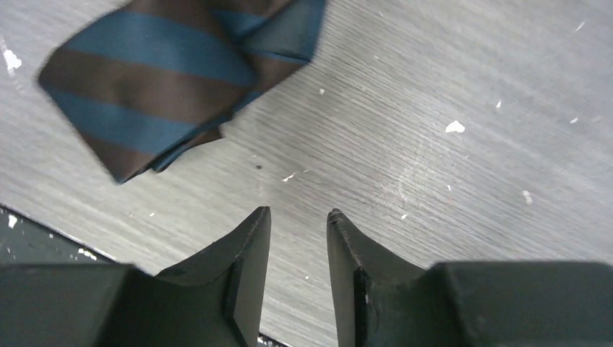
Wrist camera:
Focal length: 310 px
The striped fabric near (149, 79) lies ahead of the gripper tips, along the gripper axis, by 3.6 cm.
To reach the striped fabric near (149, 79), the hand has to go left.
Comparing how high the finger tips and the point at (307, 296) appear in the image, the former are higher.
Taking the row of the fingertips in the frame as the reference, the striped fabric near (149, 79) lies above it.
